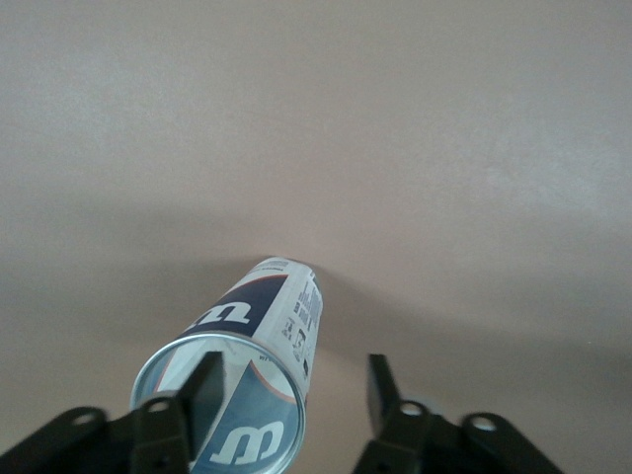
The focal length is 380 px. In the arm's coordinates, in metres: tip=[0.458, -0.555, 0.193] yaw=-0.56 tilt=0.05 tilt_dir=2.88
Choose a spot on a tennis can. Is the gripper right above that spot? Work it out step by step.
Tennis can: at (266, 316)
Where the gripper would land: (295, 385)
Gap right in the image ≈ -0.017 m
Gap up in the image ≈ 0.024 m
Image right, in the arm's axes = (cos(yaw), sin(yaw)) = (cos(-0.56), sin(-0.56)) = (0.847, -0.531)
Image up, in the arm's axes = (-sin(yaw), cos(yaw)) = (0.531, 0.847)
Move = gap right · image right + gap up · image up = -0.017 · (0.847, -0.531) + 0.024 · (0.531, 0.847) = (-0.002, 0.029) m
Target = tip + move = (0.458, -0.555) + (-0.002, 0.029) = (0.456, -0.526) m
Length of the move = √((-0.002)² + 0.029²) = 0.029 m
Lined up (within 0.02 m)? 0.029 ≥ 0.02, so no
